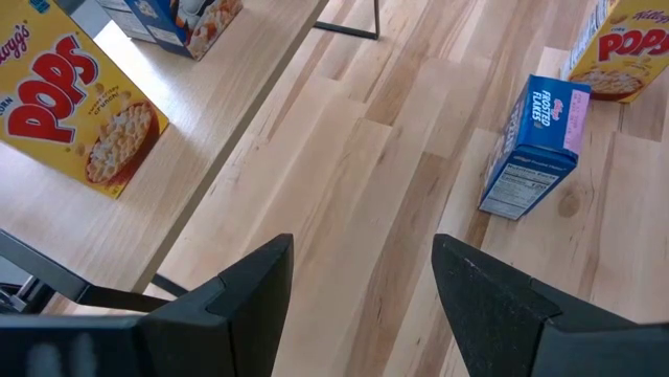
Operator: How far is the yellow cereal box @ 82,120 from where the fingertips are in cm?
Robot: 19.6
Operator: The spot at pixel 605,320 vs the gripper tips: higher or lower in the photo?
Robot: lower
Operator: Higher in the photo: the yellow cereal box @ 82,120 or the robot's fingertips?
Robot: the yellow cereal box @ 82,120
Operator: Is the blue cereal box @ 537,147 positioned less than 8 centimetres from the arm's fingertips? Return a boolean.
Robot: false
